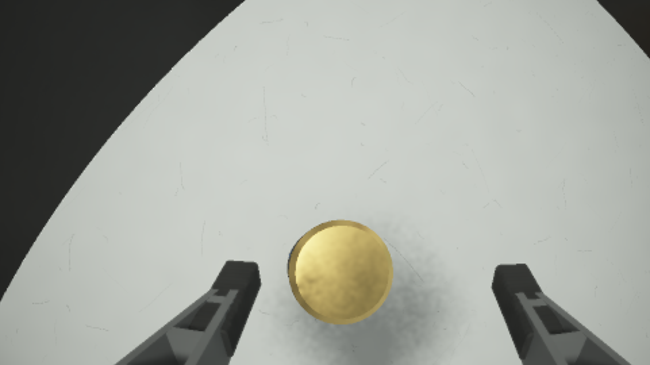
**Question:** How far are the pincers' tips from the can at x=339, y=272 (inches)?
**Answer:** 4.9in

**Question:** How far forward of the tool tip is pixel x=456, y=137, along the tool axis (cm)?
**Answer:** 30.1cm

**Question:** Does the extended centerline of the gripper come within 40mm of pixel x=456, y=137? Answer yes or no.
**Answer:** no

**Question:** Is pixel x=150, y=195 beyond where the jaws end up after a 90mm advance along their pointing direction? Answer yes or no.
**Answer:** yes

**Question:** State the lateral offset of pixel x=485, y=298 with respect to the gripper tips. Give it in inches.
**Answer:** 4.7in right

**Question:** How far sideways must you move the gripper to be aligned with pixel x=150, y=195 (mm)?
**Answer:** 209mm left

